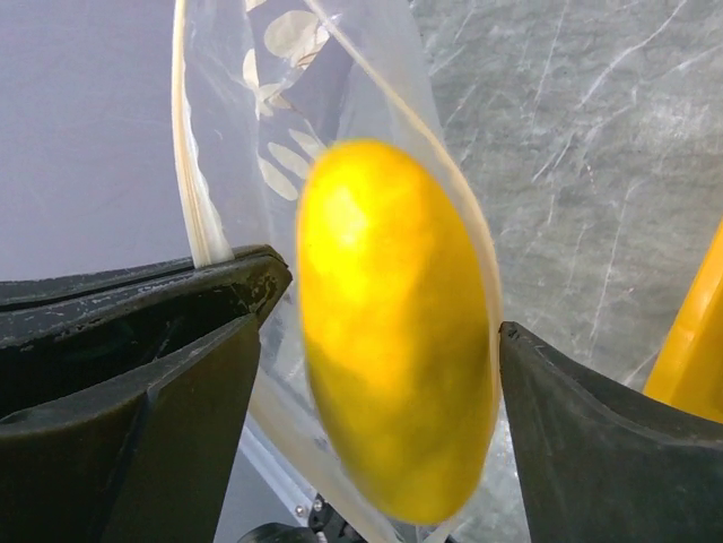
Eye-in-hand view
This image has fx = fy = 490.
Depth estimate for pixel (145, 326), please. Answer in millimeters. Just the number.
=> 136
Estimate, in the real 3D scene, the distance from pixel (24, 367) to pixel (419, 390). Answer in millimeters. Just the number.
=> 95
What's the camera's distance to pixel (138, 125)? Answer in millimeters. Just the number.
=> 430
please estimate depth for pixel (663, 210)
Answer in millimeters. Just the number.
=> 269
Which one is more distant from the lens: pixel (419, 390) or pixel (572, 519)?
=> pixel (419, 390)
